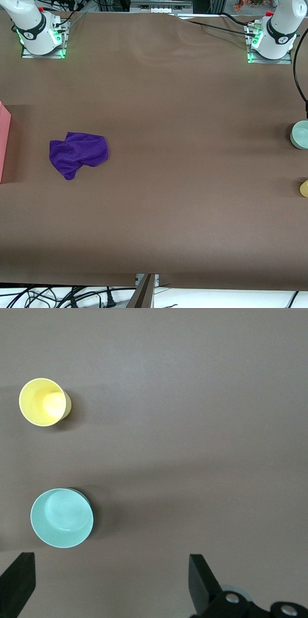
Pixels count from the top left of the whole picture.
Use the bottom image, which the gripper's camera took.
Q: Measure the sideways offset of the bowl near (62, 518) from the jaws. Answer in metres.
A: left by 0.130
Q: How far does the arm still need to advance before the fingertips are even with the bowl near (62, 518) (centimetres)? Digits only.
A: 36.6
